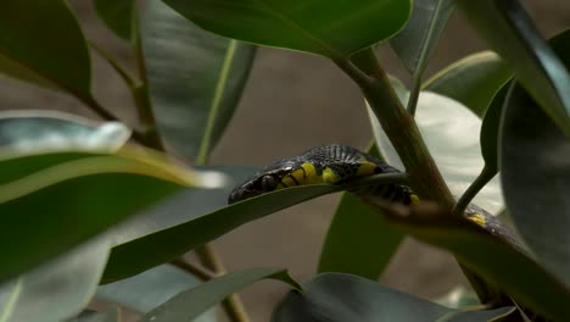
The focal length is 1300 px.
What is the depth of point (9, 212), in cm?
48.8
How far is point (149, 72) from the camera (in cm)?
87.3
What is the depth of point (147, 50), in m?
0.88
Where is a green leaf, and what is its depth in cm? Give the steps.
Pixel: (201, 231)
Opposite edges: (104, 275), (337, 187)
Size in the image = √((337 - 104)² + (275 - 187)²) = 249 px
True size ≈ 11.5 cm
Depth = focal length · true size / size in the image = 1300 · 11.5 / 249 = 60.0 cm
